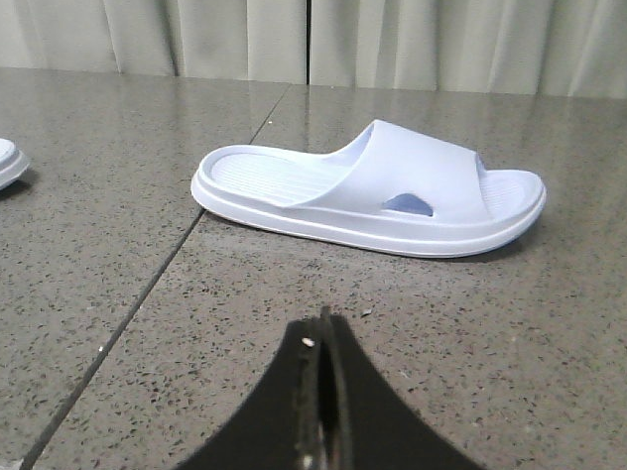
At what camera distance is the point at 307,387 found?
0.274ft

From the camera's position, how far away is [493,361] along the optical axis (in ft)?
0.745

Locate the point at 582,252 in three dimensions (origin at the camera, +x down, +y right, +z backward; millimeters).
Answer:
(11, 171, -315)

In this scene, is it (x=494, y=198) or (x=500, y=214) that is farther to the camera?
(x=494, y=198)

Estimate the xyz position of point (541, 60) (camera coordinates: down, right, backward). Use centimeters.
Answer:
(-24.0, 31.3, -67.6)

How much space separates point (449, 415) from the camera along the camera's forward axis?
0.654 ft

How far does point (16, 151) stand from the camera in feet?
1.224

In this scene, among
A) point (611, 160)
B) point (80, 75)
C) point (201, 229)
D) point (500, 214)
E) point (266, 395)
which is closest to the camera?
point (266, 395)

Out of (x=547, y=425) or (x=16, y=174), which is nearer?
(x=547, y=425)

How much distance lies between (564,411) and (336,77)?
1.961ft

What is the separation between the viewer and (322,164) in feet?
1.233

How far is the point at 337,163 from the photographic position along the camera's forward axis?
0.376 meters

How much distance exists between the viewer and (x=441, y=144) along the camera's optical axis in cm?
34.3

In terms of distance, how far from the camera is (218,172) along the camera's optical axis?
1.154 ft

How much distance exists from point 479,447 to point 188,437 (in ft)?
0.359

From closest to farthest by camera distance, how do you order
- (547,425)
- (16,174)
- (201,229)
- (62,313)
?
(547,425) → (62,313) → (201,229) → (16,174)

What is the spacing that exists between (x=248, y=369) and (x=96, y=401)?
0.062 m

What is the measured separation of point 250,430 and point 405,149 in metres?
0.271

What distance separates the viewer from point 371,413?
7.5cm

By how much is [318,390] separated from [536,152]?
0.460 m

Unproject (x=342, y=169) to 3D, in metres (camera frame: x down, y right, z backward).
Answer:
(-0.051, 0.022, -0.374)

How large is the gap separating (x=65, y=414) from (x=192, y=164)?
0.273 metres

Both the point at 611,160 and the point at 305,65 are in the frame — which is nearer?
the point at 611,160
